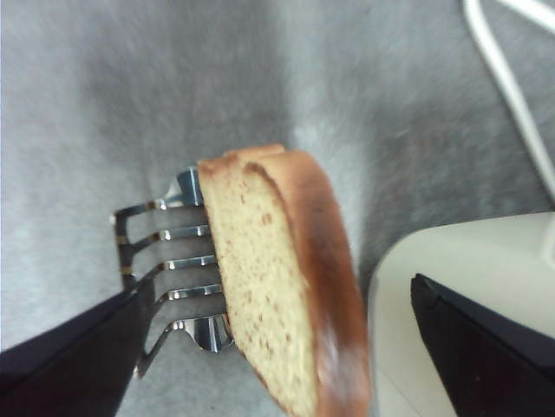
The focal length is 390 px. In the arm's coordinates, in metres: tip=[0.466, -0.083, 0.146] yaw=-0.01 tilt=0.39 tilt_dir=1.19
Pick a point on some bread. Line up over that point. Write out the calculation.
Bread: at (297, 321)
Going straight down, the gripper lands at: (283, 288)
Gap right in the picture ≈ 0.003 m
Gap up in the picture ≈ -0.009 m
Picture right, in the arm's axes = (cos(yaw), sin(yaw)) = (cos(-0.01), sin(-0.01)) = (1.000, -0.010)
Picture up, in the arm's axes = (-sin(yaw), cos(yaw)) = (0.010, 1.000)
Move = gap right × picture right + gap up × picture up = 0.003 × (1.000, -0.010) + (-0.009) × (0.010, 1.000) = (0.003, -0.009) m
Goal = tip + move = (0.466, -0.083) + (0.003, -0.009) = (0.469, -0.092) m
Distance to move = √(0.003² + (-0.009)²) = 0.009 m
Lined up before moving (within 0.02 m)? 0.009 < 0.02, so yes
